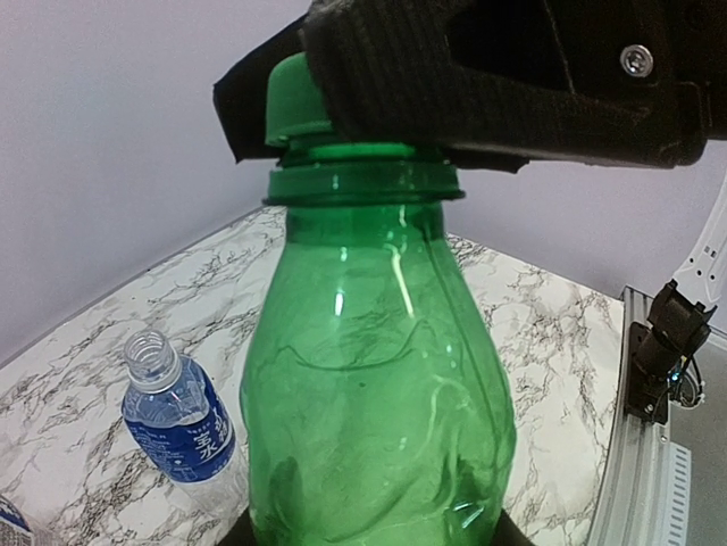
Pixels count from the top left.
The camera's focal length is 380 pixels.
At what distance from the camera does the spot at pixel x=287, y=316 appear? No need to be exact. Its depth is about 2 inches.
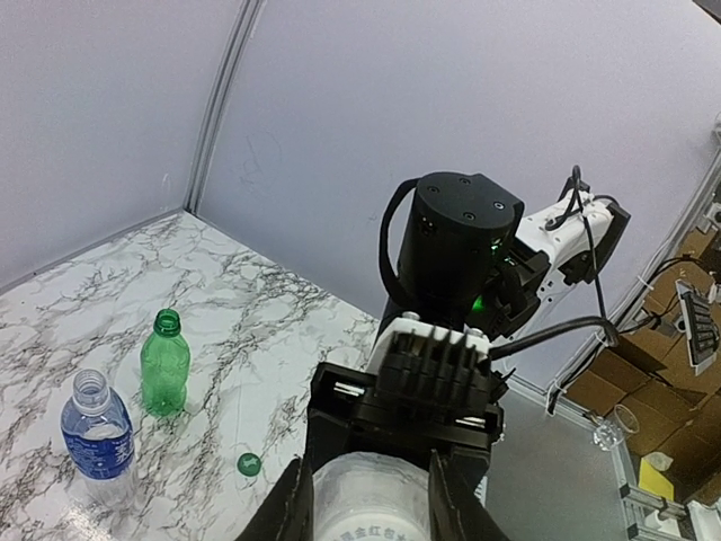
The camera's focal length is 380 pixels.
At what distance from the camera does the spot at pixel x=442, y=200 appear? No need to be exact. Its depth is about 8 inches.
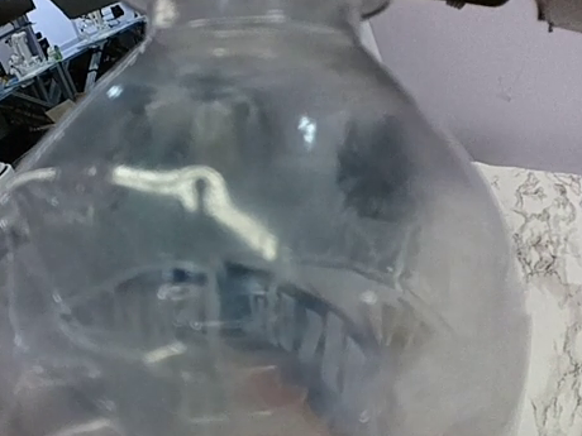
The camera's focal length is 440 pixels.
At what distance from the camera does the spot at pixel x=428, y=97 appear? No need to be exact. Its depth is about 25 inches.
